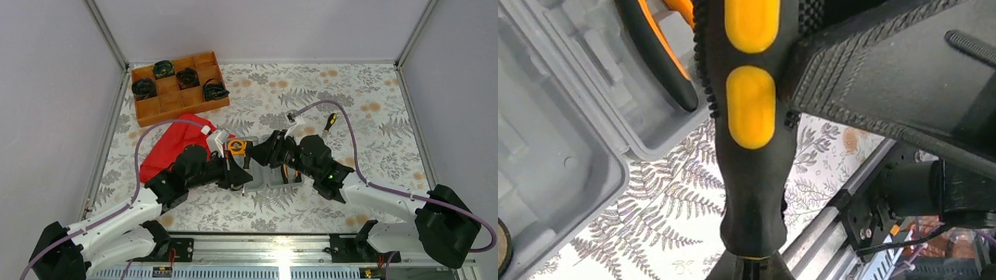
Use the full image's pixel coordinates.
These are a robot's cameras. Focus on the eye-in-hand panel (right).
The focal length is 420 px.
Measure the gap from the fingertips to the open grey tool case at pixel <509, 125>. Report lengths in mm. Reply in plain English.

The distance separating the open grey tool case at pixel <509, 125> from the fingertips is 159 mm.

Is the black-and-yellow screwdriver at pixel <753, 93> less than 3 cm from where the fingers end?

Nope.

